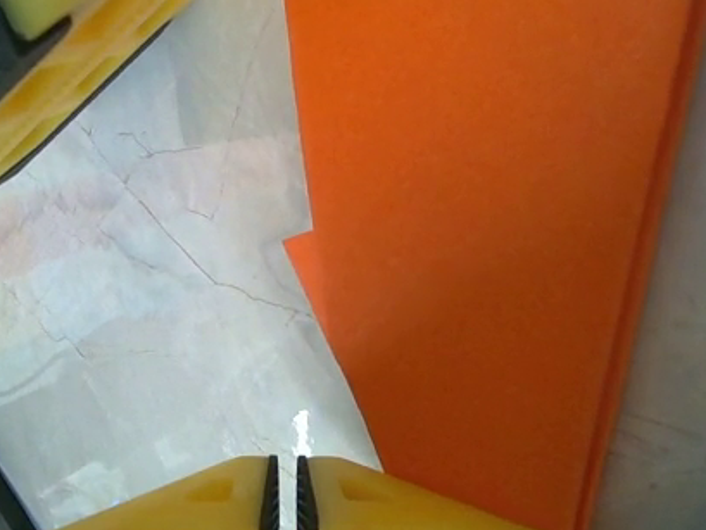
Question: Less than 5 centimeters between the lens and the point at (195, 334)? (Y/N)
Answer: N

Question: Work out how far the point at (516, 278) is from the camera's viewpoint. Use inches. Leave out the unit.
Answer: 2.7

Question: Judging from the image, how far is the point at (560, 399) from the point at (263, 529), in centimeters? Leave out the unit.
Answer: 3.5

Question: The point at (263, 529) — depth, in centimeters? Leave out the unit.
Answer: 7.6

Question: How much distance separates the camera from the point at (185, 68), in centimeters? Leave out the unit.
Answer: 9.9

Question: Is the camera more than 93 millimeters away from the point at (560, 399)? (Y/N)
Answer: N

